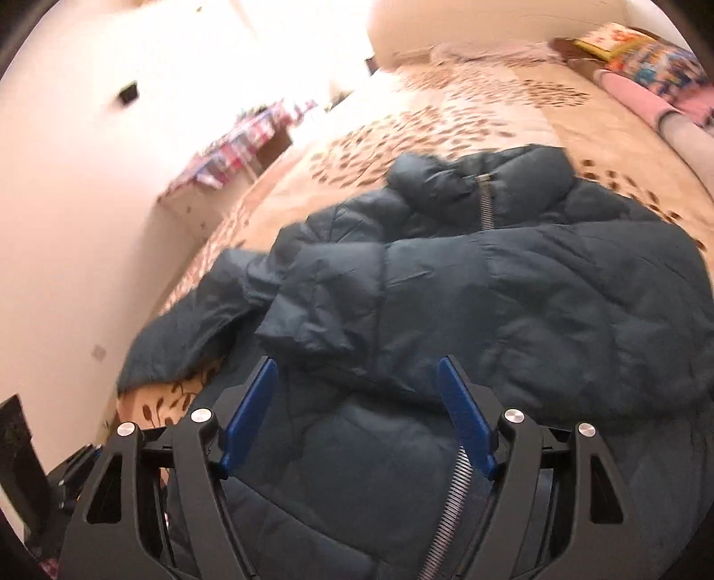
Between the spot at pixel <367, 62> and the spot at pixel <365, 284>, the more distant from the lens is the spot at pixel <367, 62>.
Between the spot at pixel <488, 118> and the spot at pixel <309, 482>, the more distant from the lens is the spot at pixel <488, 118>.
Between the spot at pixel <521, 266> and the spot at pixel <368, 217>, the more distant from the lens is the spot at pixel <368, 217>.
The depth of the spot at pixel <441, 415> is 16.4 cm.
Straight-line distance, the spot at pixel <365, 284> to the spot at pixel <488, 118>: 50.4 cm.
